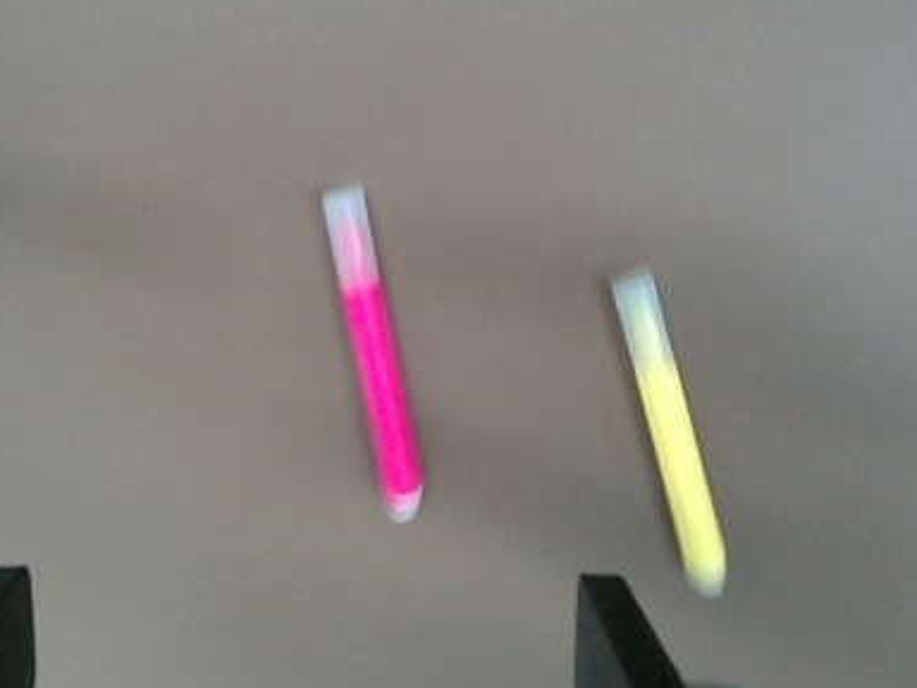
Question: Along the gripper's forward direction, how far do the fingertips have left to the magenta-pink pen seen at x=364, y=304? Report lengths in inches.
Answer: I'd say 7.2 in.

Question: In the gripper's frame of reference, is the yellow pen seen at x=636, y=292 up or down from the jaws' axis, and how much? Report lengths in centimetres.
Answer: Shift 2.7 cm up.

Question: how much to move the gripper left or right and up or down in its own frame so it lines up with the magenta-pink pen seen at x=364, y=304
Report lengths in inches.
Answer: Move 0.4 in right and 0.9 in up.

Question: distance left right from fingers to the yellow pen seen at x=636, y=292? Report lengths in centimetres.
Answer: Probably 10.9 cm right.

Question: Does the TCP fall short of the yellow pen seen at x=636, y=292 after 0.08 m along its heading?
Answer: Yes

